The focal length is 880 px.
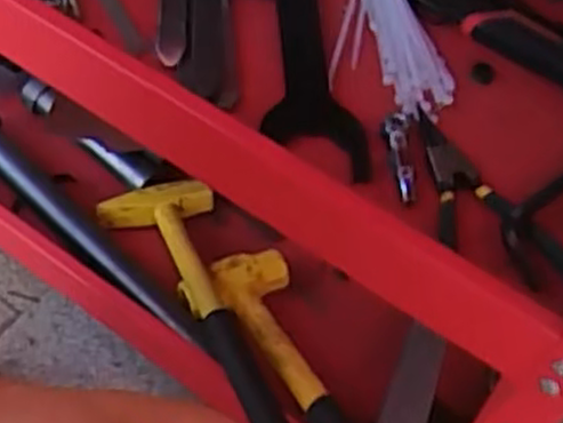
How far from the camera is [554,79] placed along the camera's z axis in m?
0.616

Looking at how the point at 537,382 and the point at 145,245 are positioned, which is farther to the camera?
the point at 145,245

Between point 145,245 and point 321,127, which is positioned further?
point 145,245

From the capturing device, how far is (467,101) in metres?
0.607

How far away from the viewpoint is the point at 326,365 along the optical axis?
0.828m

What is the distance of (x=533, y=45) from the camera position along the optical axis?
62.4 cm

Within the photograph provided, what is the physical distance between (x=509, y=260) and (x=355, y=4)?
0.225 metres

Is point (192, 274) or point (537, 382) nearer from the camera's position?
point (537, 382)

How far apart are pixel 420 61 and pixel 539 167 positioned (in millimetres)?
108

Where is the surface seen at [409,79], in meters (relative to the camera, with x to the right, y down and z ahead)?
(0.086, -0.089, 0.601)

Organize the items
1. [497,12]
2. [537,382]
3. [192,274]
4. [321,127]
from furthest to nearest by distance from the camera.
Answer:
[192,274] → [497,12] → [321,127] → [537,382]

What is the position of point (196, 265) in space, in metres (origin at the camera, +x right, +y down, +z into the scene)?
(-0.078, 0.050, 0.809)

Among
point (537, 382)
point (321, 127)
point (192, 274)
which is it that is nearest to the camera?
point (537, 382)

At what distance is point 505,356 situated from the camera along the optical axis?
475mm

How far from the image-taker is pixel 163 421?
29.0 cm

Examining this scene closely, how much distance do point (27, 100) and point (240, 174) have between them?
44.4 centimetres

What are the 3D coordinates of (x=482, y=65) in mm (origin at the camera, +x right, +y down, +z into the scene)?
(139, -101, 621)

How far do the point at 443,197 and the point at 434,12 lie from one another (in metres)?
0.168

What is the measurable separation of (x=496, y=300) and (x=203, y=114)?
0.607ft

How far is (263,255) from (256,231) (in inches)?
2.11

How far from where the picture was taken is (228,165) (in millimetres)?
506

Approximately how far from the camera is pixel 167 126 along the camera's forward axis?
20.17 inches

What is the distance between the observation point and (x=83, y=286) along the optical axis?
761 millimetres
